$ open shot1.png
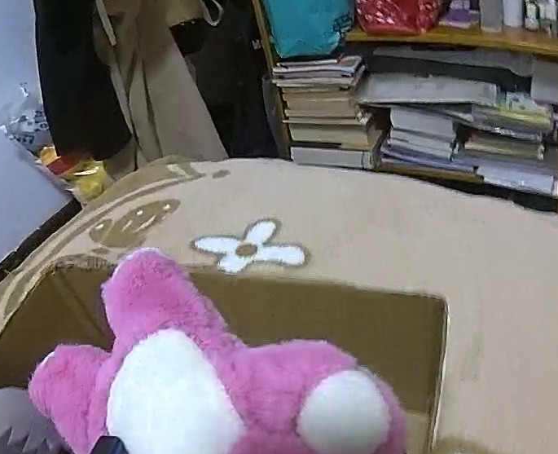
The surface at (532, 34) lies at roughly ninety-one centimetres from the camera.
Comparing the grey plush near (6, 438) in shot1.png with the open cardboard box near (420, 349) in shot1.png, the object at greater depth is the open cardboard box.
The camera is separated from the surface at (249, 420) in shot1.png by nine centimetres.
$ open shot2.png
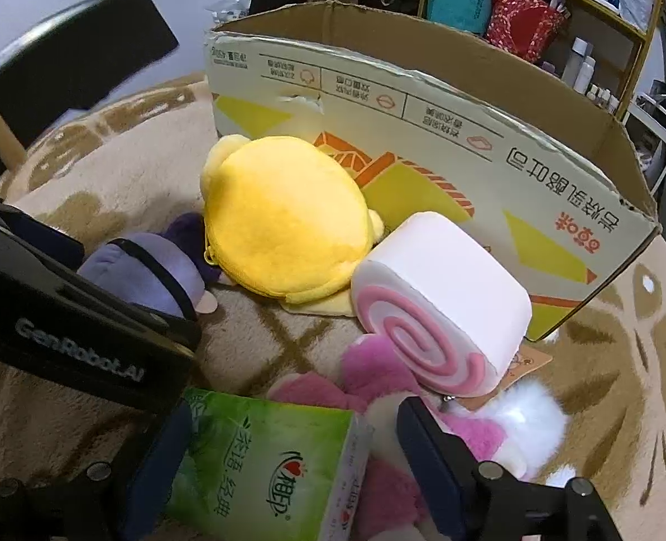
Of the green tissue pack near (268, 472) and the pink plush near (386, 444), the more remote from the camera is the pink plush.
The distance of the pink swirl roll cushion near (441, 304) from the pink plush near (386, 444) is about six centimetres.
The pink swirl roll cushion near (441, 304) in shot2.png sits thirteen centimetres from the camera.
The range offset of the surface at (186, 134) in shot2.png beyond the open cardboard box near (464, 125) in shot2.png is fifteen centimetres.
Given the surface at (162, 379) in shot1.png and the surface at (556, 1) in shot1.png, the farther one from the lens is the surface at (556, 1) in shot1.png.
